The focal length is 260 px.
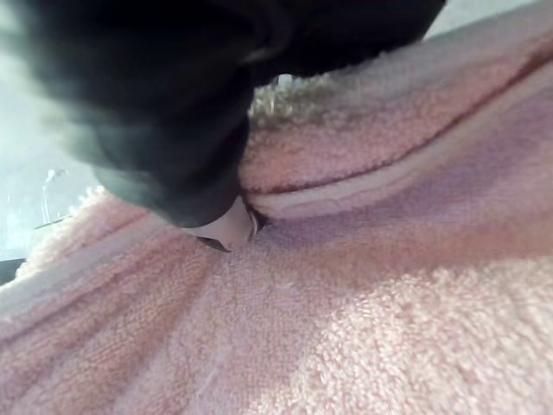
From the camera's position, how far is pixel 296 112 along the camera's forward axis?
0.09 metres

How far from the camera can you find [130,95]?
42 millimetres

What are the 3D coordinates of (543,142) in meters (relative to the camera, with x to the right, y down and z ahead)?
(0.085, -0.023, 0.079)

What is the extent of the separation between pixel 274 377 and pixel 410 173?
9.2 centimetres

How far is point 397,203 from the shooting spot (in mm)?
105

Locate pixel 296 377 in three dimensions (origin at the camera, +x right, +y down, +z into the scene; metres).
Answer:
(0.010, 0.062, 0.100)

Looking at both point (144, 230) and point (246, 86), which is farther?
point (144, 230)

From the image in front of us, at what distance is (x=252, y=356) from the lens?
104 millimetres

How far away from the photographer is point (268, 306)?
10.7 cm

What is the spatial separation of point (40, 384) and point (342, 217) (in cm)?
13.0

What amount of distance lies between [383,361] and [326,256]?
0.04 meters

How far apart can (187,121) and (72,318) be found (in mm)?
81

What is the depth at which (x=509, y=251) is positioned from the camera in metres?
0.09

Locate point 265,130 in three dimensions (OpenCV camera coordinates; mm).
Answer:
(-1, -31, 96)

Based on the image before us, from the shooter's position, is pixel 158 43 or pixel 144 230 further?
pixel 144 230

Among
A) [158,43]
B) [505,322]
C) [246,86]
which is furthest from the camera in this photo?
[505,322]

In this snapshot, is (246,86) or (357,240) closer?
(246,86)

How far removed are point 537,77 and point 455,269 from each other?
66mm

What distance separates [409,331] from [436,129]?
7.2 cm

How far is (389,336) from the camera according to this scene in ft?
0.32

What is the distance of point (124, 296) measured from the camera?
96 mm

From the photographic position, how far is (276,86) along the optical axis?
100 millimetres

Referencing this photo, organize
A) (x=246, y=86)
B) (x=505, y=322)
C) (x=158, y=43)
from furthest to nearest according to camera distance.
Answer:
(x=505, y=322) → (x=246, y=86) → (x=158, y=43)
